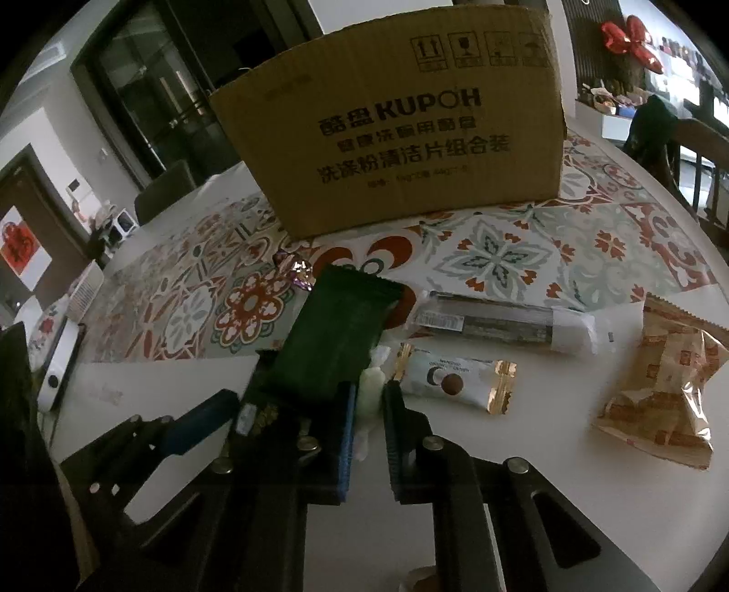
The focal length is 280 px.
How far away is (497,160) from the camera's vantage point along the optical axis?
15.5 cm

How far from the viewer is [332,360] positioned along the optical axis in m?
0.14

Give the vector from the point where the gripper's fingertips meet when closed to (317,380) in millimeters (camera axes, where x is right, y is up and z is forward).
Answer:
(-26, 4, 2)

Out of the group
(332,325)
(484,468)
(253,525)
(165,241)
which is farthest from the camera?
(165,241)

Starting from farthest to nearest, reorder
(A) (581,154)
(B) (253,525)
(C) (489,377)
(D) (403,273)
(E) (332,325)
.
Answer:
(A) (581,154) > (D) (403,273) > (E) (332,325) > (C) (489,377) > (B) (253,525)

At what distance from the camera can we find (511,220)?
17.6 centimetres

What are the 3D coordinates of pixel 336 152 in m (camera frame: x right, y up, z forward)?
(-0.022, 0.108, 0.165)

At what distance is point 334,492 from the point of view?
0.206 feet

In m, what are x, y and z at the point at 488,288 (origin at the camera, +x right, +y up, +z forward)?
(0.068, 0.014, 0.150)

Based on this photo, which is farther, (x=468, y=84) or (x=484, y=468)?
(x=468, y=84)

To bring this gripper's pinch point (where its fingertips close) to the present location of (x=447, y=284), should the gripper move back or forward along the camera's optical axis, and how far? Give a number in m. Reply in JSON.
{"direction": "forward", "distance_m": 0.032}

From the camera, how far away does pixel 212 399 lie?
0.14 meters

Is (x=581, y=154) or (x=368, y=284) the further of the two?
(x=581, y=154)

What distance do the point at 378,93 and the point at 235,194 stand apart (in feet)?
1.27

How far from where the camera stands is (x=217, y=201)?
0.45 metres

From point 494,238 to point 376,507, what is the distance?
0.564 ft

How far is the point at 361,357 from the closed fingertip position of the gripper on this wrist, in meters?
0.02

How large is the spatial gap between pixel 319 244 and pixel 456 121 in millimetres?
144

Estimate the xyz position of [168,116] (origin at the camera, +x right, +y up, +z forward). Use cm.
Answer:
(-124.2, 121.9, 107.0)

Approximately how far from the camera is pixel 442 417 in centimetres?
11.8

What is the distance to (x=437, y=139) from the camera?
0.15 meters

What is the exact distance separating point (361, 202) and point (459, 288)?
0.10 metres

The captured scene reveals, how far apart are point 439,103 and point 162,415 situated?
29.8 centimetres

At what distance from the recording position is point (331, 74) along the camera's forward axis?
0.12 meters

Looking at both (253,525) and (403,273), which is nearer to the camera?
(253,525)

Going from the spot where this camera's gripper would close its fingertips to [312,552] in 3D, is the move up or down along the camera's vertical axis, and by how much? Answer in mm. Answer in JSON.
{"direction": "down", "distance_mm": 74}
